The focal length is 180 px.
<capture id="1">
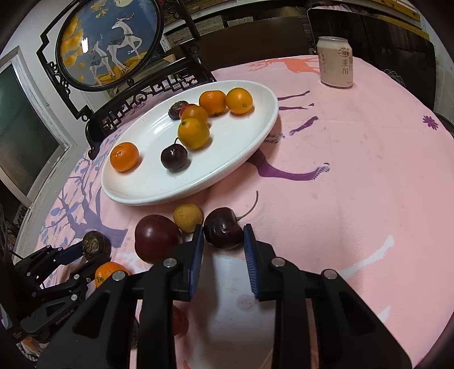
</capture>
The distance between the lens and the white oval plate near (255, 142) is 13.5cm.
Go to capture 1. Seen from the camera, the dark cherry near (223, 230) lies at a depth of 11.4cm.
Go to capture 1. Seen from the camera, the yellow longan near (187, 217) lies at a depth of 13.3cm.
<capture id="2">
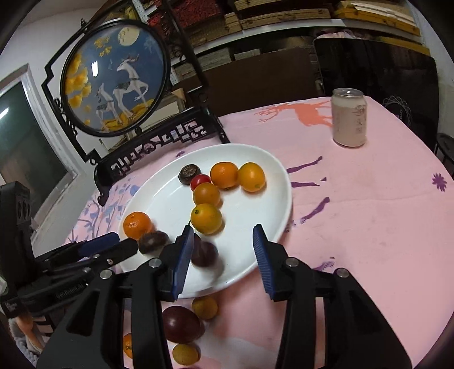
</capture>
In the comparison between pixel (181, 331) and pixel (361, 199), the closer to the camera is pixel (181, 331).
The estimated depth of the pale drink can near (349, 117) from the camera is 19.9cm.
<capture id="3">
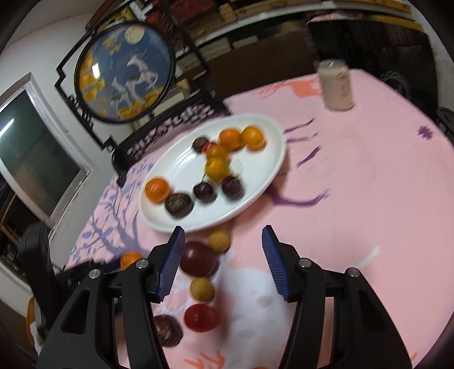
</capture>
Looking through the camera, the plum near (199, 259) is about 15.8cm away.
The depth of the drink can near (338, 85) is 21.8cm.
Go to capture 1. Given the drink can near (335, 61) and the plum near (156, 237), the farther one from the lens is the drink can.
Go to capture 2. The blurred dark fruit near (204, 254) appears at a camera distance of 16.3cm.
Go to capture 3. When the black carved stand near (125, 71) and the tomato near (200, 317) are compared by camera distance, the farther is the black carved stand.
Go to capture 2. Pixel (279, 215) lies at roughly 17.0cm from the camera.
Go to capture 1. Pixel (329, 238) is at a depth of 10.2cm.
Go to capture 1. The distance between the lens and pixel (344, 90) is 20.7cm.
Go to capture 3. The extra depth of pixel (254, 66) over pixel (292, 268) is 80.3cm.
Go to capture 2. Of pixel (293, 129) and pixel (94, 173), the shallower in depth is pixel (293, 129).
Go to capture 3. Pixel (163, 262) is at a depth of 8.0cm.
